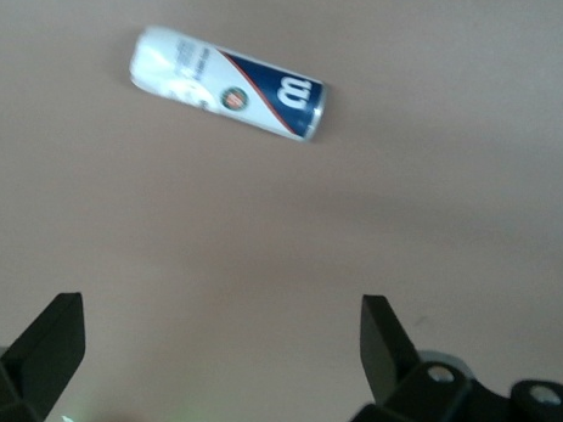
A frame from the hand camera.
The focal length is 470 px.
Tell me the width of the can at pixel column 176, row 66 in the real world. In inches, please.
2.7 inches
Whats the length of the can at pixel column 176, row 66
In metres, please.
0.213 metres
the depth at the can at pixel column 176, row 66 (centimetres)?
50.7 centimetres
